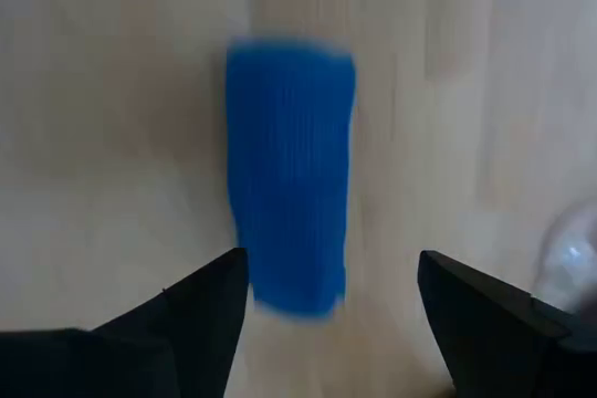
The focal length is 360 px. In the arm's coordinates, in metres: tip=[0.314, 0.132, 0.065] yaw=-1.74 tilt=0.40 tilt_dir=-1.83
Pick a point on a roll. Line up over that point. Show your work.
Roll: at (289, 176)
Spot straight below the gripper: (289, 213)
Gap right in the picture ~ 0.000 m
Gap up in the picture ~ 0.015 m
Picture right, in the arm's axes = (cos(yaw), sin(yaw)) = (cos(-1.74), sin(-1.74)) = (-0.168, -0.986)
Picture up, in the arm's axes = (-sin(yaw), cos(yaw)) = (0.986, -0.168)
Move = gap right * picture right + gap up * picture up = 0.000 * (-0.168, -0.986) + 0.015 * (0.986, -0.168) = (0.015, -0.003) m
Target = tip + move = (0.314, 0.132) + (0.015, -0.003) = (0.329, 0.129) m
Length of the move = sqrt(0.015**2 + (-0.003)**2) = 0.015 m
Lined up to begin with (within 0.02 m)? 0.015 < 0.02, so yes
